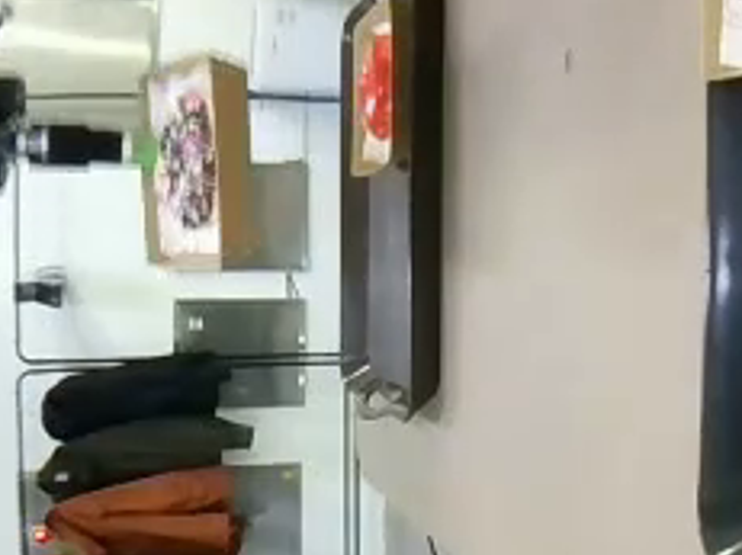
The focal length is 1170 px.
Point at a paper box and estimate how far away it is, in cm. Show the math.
Position in the image: (194, 190)
Edges: (190, 59), (202, 267)
Size in the image = √((202 − 190)² + (267 − 59)²) = 208 px
Actual size ≈ 14.1 cm
Distance from the camera = focal length × actual size / size in the image = 1170 × 14.1 / 208 = 79.3 cm
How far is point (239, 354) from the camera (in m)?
4.633
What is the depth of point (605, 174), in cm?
62.7
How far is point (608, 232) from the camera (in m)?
0.623
